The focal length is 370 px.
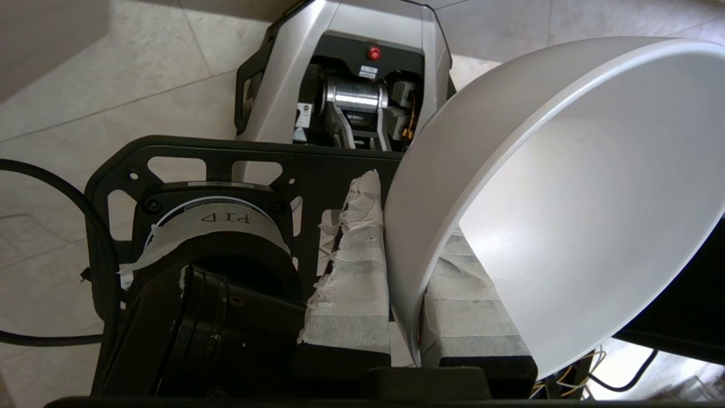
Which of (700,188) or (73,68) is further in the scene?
(73,68)

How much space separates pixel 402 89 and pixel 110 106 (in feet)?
2.372

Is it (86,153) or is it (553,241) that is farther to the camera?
(86,153)

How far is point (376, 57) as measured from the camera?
81.6 centimetres

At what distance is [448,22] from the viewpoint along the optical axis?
1.053 metres

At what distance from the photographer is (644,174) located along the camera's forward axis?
0.539 ft

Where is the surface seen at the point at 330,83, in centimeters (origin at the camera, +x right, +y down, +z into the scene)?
(-8.0, -29.5, 86.3)

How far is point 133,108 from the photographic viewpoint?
36.36 inches

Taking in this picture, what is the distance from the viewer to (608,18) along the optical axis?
120.6 centimetres

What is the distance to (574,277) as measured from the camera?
0.189m

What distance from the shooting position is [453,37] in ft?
3.532

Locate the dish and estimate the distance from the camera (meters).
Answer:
(566, 187), 0.176 meters

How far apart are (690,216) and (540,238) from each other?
62mm

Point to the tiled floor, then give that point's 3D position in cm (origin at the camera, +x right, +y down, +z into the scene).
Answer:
(84,108), at (-68.5, -24.6, 88.8)

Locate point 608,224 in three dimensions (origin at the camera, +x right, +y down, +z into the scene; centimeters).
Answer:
(12.0, 0.7, 18.1)

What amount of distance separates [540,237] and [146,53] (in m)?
0.999

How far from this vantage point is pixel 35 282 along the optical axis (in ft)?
3.461

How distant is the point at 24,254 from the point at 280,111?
85.4 centimetres

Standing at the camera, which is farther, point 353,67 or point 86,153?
point 86,153
